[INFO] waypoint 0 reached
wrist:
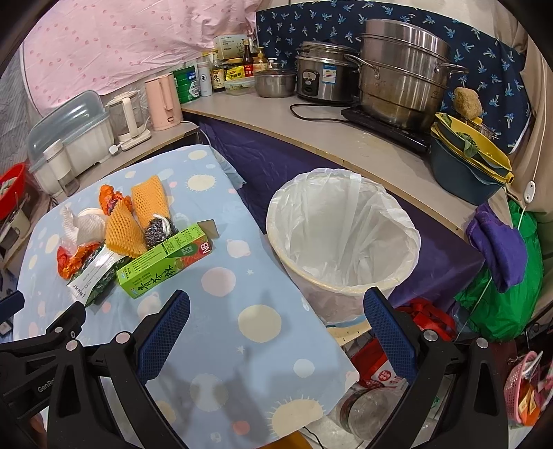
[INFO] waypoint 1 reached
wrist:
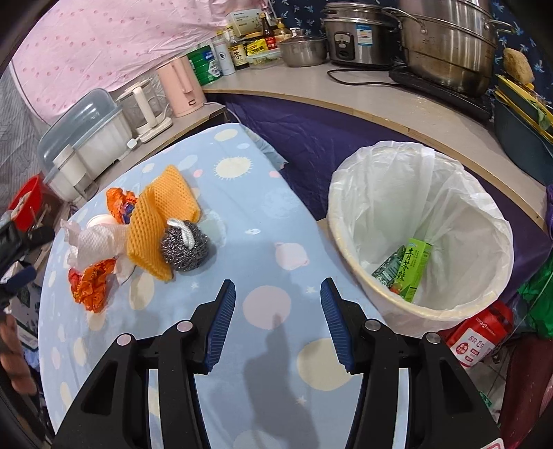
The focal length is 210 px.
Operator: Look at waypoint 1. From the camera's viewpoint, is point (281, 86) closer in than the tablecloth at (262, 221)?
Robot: Nope
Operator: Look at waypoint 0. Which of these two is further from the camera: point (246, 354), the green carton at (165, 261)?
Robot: The green carton at (165, 261)
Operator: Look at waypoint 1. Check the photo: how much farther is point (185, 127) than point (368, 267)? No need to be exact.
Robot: 8 in
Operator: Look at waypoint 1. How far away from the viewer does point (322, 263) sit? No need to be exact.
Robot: 9 in
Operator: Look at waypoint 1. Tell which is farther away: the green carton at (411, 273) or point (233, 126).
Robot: Point (233, 126)
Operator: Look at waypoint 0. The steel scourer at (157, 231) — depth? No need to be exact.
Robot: 11 in
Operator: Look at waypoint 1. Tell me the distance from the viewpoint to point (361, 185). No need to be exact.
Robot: 11 in
